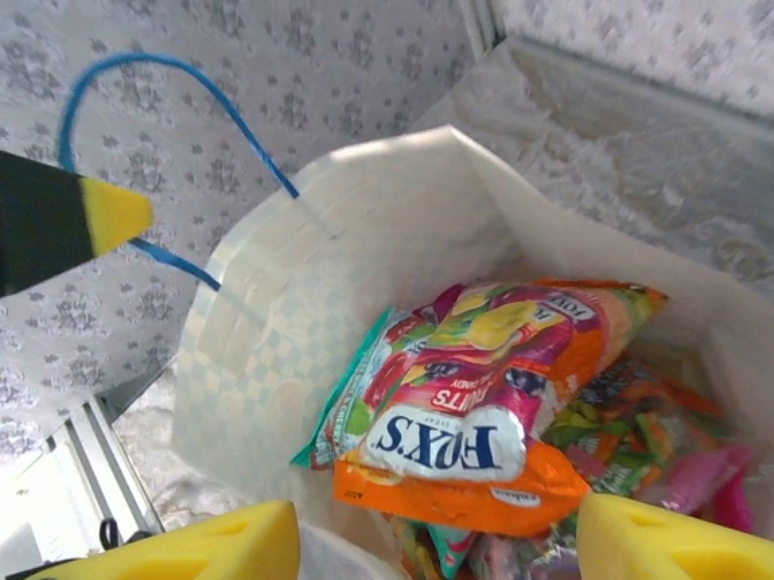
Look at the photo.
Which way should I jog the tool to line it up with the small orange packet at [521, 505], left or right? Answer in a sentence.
To reach the small orange packet at [521, 505], the hand has to go right.
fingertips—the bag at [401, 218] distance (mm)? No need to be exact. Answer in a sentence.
The distance separating the bag from the fingertips is 267 millimetres.
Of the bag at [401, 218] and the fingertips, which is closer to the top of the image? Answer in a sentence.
The bag at [401, 218] is nearer the top of the image than the fingertips.
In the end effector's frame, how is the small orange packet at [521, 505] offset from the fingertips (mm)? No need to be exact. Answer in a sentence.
The hand-frame displacement from the fingertips to the small orange packet at [521, 505] is 37 millimetres to the right, 94 millimetres down and 100 millimetres forward.
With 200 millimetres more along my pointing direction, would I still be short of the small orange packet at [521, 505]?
Nope
